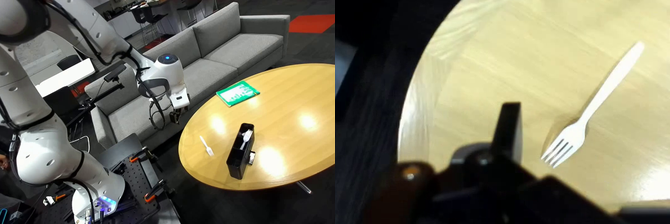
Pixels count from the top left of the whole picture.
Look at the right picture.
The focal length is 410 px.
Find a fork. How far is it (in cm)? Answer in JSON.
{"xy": [576, 133], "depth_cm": 42.6}
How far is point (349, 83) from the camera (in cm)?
92.3
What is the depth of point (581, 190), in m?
0.447
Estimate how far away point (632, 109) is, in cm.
43.9
